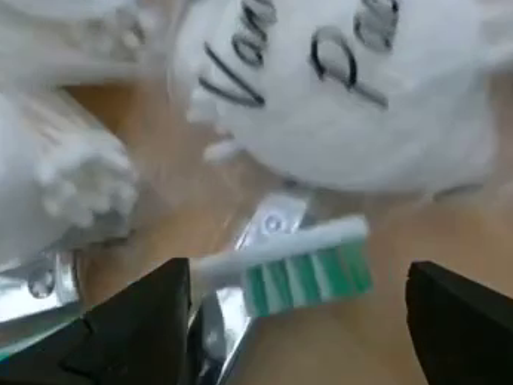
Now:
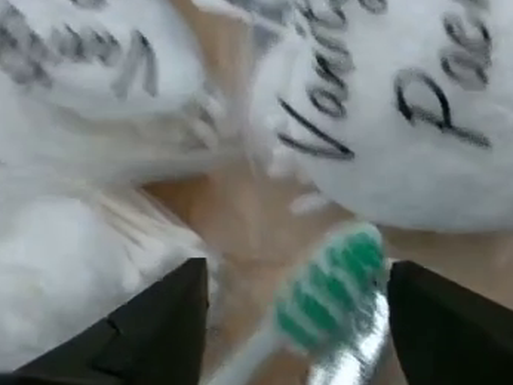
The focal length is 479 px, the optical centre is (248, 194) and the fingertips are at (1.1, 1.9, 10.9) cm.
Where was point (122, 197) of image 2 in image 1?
[43, 97]
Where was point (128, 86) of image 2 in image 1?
out of view
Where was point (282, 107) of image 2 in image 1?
[206, 53]
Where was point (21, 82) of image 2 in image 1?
out of view
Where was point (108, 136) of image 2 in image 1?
[35, 32]
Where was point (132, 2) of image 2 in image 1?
out of view
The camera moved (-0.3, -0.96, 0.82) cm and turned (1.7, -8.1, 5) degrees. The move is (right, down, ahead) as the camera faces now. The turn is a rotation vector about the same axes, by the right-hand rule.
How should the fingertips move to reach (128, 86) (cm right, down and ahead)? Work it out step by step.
In image 1: out of view, so can't triangulate
Depth by eye ≈ 12.3 cm
Right of the camera = (x − centre x) × depth ÷ focal length = (128 − 248) × 12.3 ÷ 479 = -3.1 cm
Down from the camera = (y − centre y) × depth ÷ focal length = (86 − 194) × 12.3 ÷ 479 = -2.8 cm
Offset = (right, down, depth) − fingertips = (-3.1, -2.8, 12.3) − (1.1, 1.9, 10.9) = (-4.2, -4.7, 1.4) cm
Between the fingers? no
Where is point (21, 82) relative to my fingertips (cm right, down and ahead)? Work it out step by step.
In image 1: out of view, so can't triangulate
Depth by eye ≈ 12.1 cm
Right of the camera = (x − centre x) × depth ÷ focal length = (21 − 248) × 12.1 ÷ 479 = -5.7 cm
Down from the camera = (y − centre y) × depth ÷ focal length = (82 − 194) × 12.1 ÷ 479 = -2.8 cm
Offset = (right, down, depth) − fingertips = (-5.7, -2.8, 12.1) − (1.1, 1.9, 10.9) = (-6.8, -4.7, 1.2) cm
Between the fingers? no
